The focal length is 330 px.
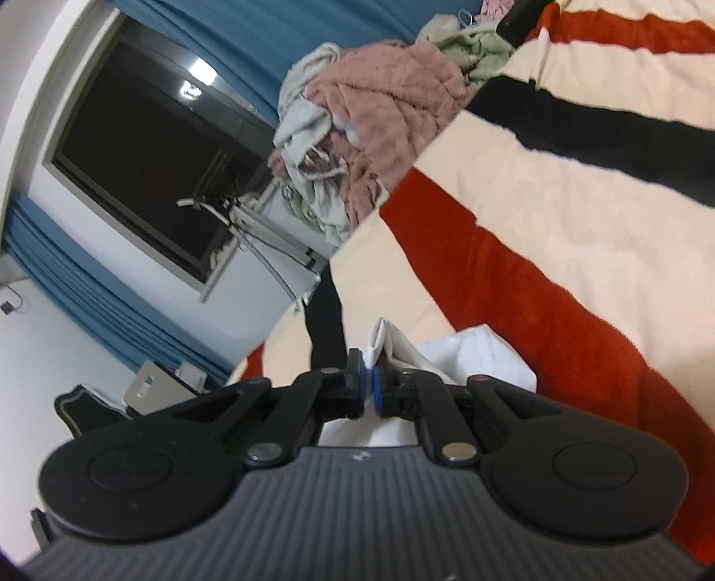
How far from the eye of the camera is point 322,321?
471 millimetres

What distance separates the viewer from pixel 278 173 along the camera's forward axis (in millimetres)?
1235

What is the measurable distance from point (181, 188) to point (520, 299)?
6.155 ft

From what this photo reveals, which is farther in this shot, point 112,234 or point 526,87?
point 112,234

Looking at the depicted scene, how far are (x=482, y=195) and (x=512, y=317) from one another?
16.6cm

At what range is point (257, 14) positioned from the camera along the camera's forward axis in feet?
3.81

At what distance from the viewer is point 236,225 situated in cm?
140.0

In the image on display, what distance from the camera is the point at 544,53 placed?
0.34m

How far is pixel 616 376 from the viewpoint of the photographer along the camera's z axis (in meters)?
0.13

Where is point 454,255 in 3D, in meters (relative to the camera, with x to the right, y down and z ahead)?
(0.088, -0.019, 0.313)

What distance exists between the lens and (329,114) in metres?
1.00

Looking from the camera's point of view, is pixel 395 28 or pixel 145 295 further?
pixel 145 295

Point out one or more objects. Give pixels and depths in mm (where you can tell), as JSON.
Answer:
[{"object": "dark window", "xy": [148, 170]}, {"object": "drying rack", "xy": [264, 232], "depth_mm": 1314}]

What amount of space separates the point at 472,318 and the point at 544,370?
0.08 metres

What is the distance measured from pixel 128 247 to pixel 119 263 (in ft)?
0.41

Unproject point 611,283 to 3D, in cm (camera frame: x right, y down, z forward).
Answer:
(15.6, 0.5, 16.5)

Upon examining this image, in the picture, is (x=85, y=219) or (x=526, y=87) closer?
(x=526, y=87)

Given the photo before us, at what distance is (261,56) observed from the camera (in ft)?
4.10
